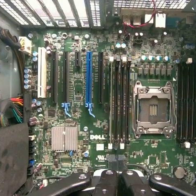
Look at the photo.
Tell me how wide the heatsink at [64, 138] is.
Approx. 4.5 centimetres
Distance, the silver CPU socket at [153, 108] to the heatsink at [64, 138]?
Approx. 16.7 centimetres
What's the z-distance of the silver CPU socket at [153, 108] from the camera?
Approx. 29.0 centimetres
